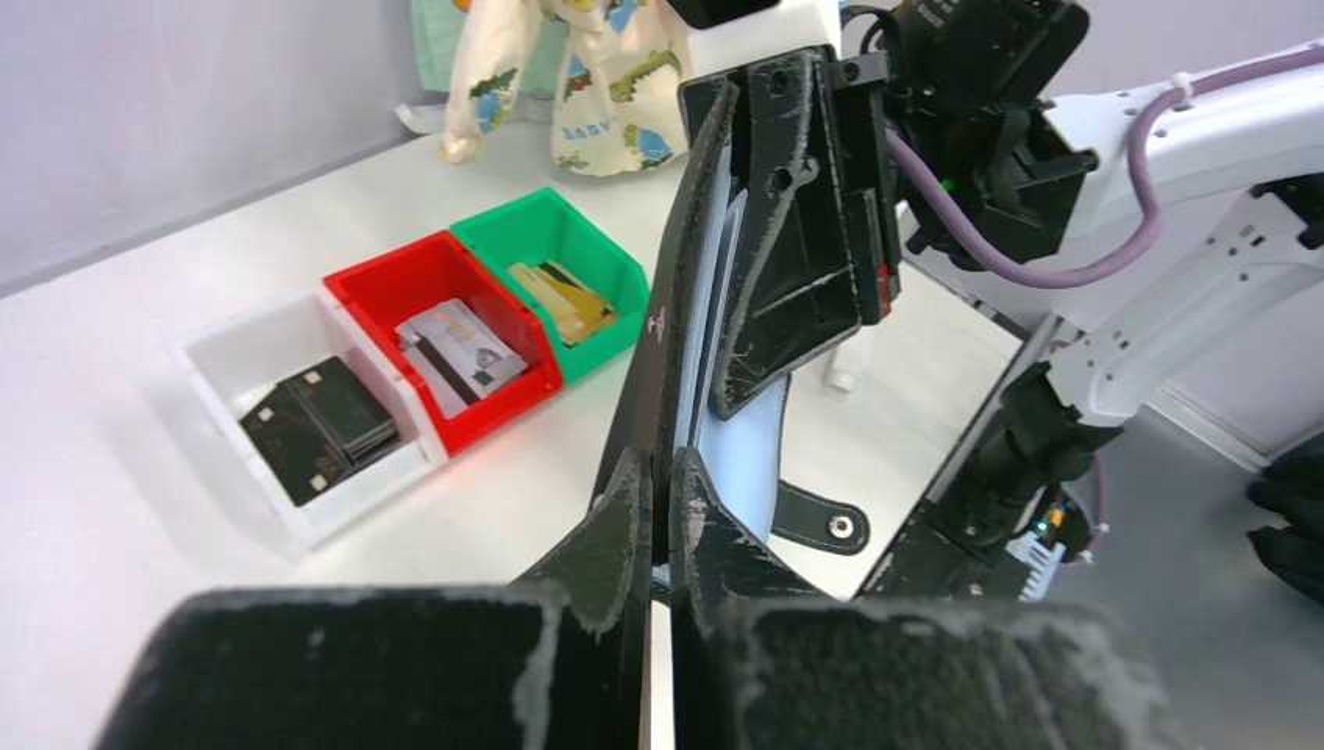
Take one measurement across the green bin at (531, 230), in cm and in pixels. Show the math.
Real span ≈ 18.0 cm
Opposite edges: (510, 203), (622, 349)
Span in pixels = sqrt((622 - 510)^2 + (349 - 203)^2) = 184 px
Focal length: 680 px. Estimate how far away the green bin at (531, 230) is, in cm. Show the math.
Distance = focal length * real span / span in pixels = 680 * 18.0 / 184 = 66.5 cm
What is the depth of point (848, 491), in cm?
62.9
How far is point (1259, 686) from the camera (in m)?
0.590
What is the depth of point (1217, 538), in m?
0.684
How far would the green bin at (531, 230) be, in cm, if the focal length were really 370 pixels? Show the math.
Distance = focal length * real span / span in pixels = 370 * 18.0 / 184 = 36.2 cm
